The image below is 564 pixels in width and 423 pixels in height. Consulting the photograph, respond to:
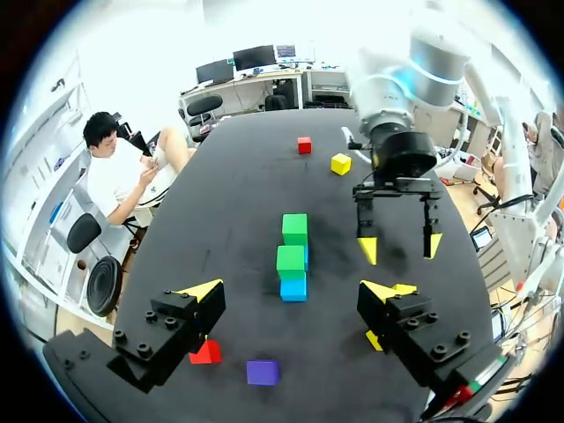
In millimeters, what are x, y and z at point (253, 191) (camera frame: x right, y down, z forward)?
(-74, -48, 363)

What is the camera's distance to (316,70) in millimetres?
1810

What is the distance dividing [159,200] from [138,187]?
17.0 cm

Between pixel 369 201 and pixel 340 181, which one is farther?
pixel 340 181

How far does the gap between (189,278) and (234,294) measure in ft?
0.284

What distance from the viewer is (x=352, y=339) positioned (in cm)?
18.4

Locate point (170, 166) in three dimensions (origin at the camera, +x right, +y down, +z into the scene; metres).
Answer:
(-0.770, -0.318, 0.981)

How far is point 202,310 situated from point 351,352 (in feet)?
0.643

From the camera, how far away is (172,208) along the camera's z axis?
0.357m

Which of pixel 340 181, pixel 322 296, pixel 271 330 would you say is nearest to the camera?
pixel 271 330

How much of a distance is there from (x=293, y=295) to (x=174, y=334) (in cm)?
17.1

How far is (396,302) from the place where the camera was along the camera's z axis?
6.2cm

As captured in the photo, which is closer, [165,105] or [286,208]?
[286,208]

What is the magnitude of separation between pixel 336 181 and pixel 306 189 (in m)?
0.064

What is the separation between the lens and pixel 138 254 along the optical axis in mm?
284

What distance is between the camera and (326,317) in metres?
0.207

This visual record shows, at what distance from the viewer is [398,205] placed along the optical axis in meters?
0.310

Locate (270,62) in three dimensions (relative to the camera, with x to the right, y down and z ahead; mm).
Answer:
(-288, -2256, 2027)

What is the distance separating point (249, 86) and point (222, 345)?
9.894 ft

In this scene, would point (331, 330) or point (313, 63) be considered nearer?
point (331, 330)

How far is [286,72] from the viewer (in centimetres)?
179.8

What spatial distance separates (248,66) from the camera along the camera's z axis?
81.26 inches

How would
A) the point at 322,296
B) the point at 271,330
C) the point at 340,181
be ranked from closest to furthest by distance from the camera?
the point at 271,330 < the point at 322,296 < the point at 340,181
